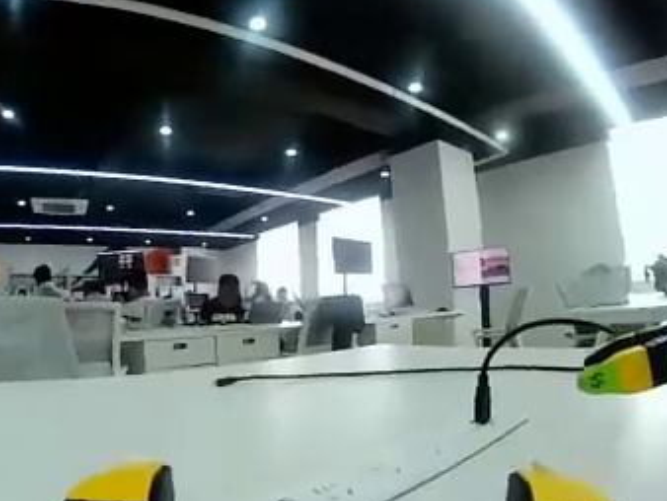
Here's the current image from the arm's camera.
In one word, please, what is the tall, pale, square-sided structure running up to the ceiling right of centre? Pillar
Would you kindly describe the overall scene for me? This is an open-plan office with a dark ceiling, bright strip lights and small spotlights. A white tabletop with a black cable on it fills the foreground, and yellow and black gripper parts show at the edges. People are sitting at desks in the background, near bright windows and a pale pillar.
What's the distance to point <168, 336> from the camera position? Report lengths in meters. approx. 2.00 m
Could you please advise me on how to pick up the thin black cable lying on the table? Grip it gently, without yanking.
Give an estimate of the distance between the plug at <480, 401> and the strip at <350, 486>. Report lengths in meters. approx. 0.16 m
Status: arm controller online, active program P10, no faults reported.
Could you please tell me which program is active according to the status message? The active program is P10.
